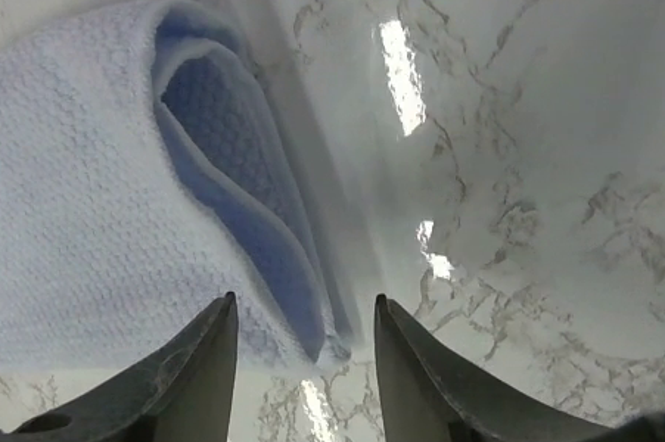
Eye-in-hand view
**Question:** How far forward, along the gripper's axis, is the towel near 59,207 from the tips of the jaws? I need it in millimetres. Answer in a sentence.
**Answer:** In the gripper's forward direction, the gap from the tips to the towel near 59,207 measures 58 millimetres.

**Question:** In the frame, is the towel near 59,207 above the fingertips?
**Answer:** Yes.

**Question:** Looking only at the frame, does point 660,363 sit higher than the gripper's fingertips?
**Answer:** No.

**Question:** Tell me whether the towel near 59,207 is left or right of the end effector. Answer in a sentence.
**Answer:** Relative to the end effector, the towel near 59,207 falls on the left.

